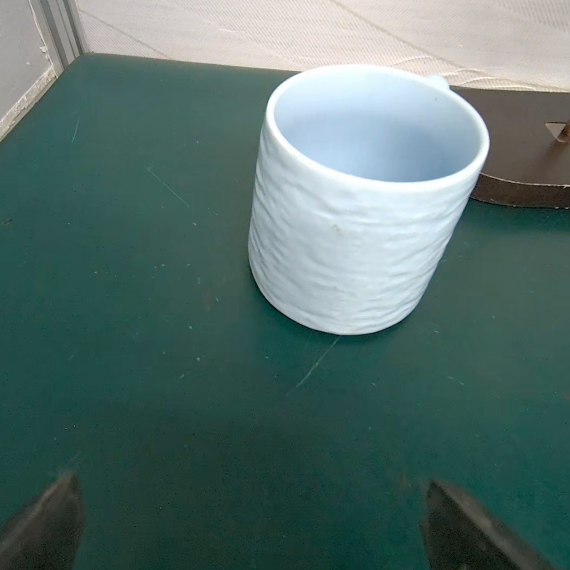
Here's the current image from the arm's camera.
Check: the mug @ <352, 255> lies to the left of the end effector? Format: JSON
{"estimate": false}
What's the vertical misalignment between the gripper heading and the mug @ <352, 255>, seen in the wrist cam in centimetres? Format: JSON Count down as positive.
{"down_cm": -3.9}
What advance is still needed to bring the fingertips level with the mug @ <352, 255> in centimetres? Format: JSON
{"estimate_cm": 7.2}
